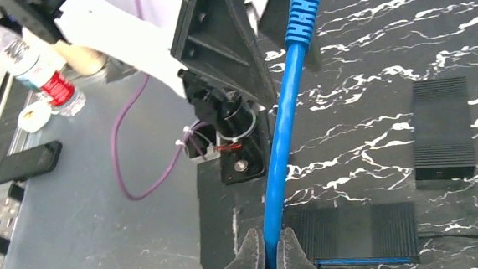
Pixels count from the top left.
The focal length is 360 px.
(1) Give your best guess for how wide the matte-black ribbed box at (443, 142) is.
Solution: 6.5 cm.
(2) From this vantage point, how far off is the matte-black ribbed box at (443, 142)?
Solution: 43.8 cm.
